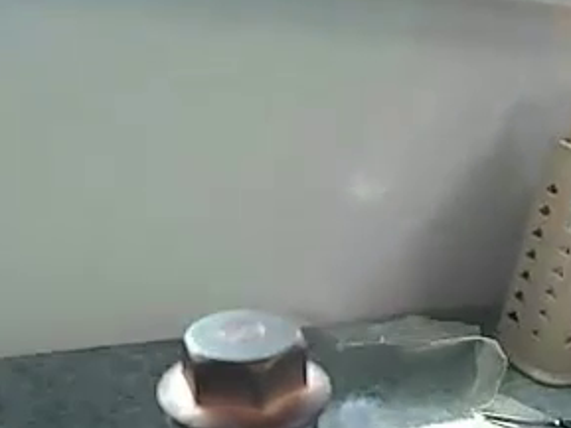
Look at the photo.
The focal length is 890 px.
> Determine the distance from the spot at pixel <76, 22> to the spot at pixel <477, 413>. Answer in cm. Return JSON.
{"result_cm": 34.7}
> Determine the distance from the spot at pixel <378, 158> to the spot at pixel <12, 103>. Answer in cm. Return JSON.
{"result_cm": 24.5}
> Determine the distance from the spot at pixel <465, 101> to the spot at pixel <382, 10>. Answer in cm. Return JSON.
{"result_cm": 10.2}
